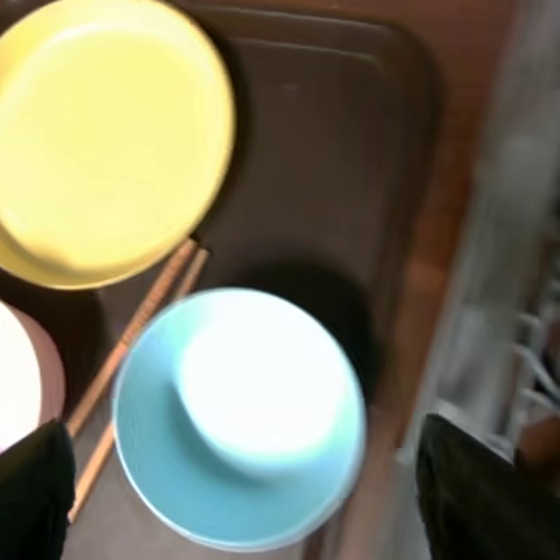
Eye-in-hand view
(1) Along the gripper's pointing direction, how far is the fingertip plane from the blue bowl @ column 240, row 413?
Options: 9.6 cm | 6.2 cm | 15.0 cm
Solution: 15.0 cm
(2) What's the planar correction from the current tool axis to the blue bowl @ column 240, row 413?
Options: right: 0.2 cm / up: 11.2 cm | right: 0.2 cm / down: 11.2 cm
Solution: right: 0.2 cm / down: 11.2 cm
